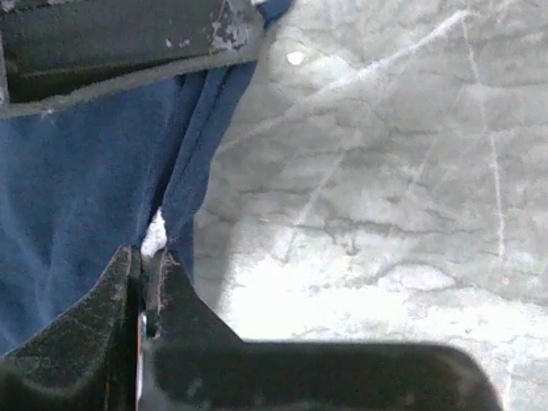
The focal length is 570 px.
[INFO] proximity winner the spot at (x=400, y=66) vs the spot at (x=146, y=301): spot at (x=146, y=301)
[INFO] farthest of the spot at (x=46, y=167) and the spot at (x=242, y=16): spot at (x=46, y=167)
[INFO] the spot at (x=187, y=101) z-depth (mm): 174
[INFO] the spot at (x=88, y=233) camera distance (mm): 190
[INFO] camera depth of the spot at (x=352, y=142) (mm): 175
